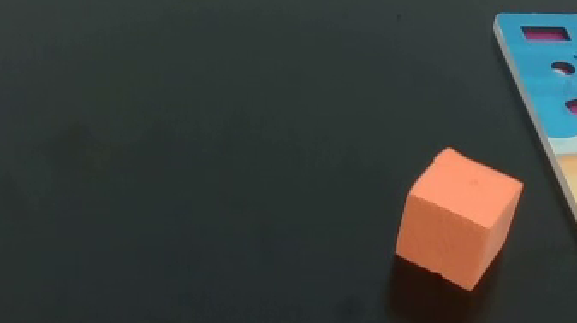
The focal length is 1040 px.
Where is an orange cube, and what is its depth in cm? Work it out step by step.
Position in the image: (458, 217)
Endpoints: (430, 272), (482, 165)
Size in pixels = √((482 - 430)² + (272 - 165)²) = 119 px
True size ≈ 4.6 cm
Depth = focal length × true size / size in pixels = 1040 × 4.6 / 119 = 40.2 cm
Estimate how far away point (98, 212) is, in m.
0.410
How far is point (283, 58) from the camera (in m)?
0.514
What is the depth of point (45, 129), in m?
0.450
